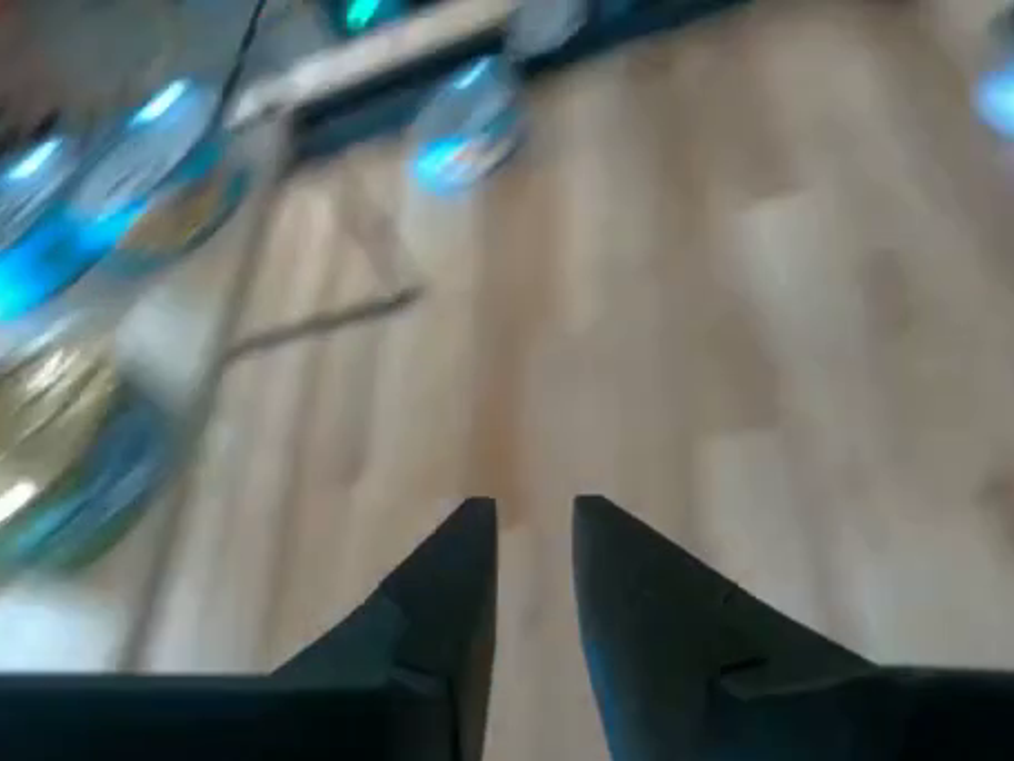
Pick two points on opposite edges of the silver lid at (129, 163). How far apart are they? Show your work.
Actual size: about 8.0 cm
Opposite edges: (79, 215), (206, 87)
Size in the image = sqrt((206 - 79)^2 + (215 - 87)^2) = 180 px
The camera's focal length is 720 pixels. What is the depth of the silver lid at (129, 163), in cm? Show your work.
Distance = focal length * actual size / size in the image = 720 * 8.0 / 180 = 32.0 cm
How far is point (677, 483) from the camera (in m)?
0.325
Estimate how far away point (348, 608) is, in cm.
35.9
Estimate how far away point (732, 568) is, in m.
0.294
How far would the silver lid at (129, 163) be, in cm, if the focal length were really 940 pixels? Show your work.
Distance = focal length * actual size / size in the image = 940 * 8.0 / 180 = 41.8 cm
